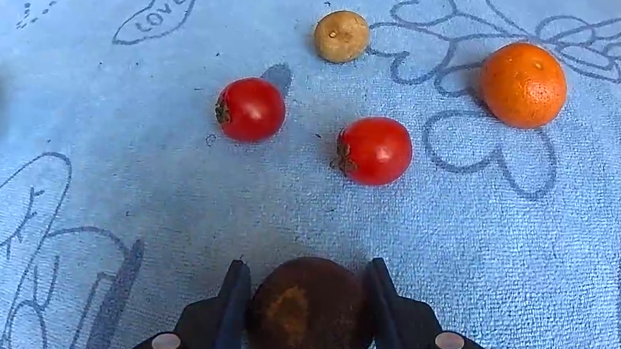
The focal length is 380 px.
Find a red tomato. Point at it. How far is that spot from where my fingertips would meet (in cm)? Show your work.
Where the fingertips would meet: at (310, 277), depth: about 12.9 cm
Red tomato: at (250, 108), depth: about 15.2 cm
Ahead = object depth - fingertip depth = 15.2 - 12.9 = 2.3 cm
Right of the fingertips: about -2.4 cm
Down from the fingertips: about -6.2 cm
Total distance = sqrt(ahead^2 + right^2 + down^2) = sqrt(2.3^2 + (-2.4)^2 + (-6.2)^2) = 7.0 cm
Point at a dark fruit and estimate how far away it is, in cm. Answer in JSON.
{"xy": [309, 319], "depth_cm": 9.8}
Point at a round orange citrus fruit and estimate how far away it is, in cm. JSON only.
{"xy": [523, 83], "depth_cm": 13.5}
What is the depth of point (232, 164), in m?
0.161
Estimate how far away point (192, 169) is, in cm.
16.3
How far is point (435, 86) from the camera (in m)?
0.173
